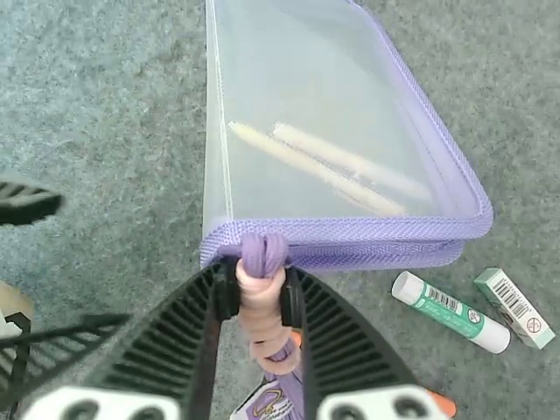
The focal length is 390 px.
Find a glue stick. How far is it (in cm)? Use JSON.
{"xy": [411, 289], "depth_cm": 26.2}
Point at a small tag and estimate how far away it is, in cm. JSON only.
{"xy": [263, 402], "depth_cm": 26.2}
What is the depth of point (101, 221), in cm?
26.9
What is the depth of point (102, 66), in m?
0.279
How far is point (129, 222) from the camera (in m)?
0.270
